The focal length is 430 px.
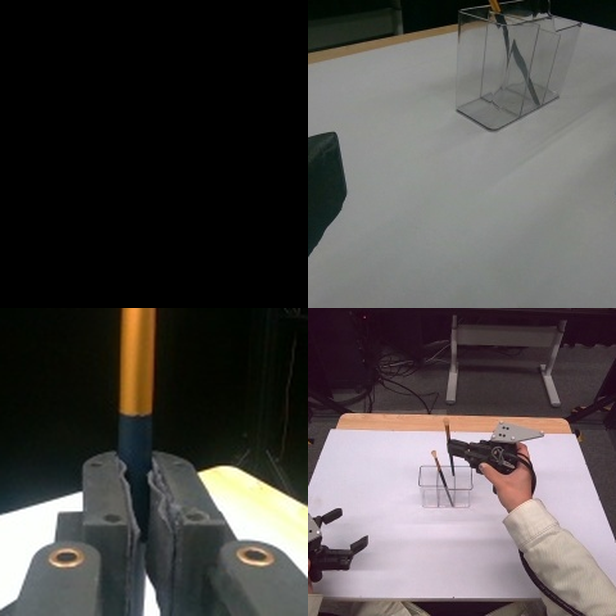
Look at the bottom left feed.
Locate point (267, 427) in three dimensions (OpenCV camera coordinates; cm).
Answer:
(35.5, -11.0, 142.7)

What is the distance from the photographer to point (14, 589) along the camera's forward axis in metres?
0.390

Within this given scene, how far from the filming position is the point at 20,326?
0.963m

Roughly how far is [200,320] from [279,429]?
455 mm

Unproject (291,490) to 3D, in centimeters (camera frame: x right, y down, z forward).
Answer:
(46.0, 9.8, 153.6)

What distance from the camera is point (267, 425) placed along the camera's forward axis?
56.00 inches

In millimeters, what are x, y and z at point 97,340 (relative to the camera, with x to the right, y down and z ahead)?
(-145, -309, 1084)

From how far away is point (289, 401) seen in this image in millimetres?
1432

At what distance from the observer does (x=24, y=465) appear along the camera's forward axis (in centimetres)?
108.1

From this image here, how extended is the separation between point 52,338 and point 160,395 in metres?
0.372

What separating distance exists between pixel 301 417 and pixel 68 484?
80.9cm

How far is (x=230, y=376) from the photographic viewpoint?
1.375 metres

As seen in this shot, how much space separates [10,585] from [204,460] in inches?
42.83

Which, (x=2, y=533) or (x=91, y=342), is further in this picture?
(x=91, y=342)

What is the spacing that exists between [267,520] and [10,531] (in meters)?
0.297

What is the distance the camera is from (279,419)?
1.443 metres

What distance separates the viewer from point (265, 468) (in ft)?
4.869

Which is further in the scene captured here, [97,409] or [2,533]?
[97,409]

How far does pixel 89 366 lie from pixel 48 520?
2.224ft

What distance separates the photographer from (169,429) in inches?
51.56
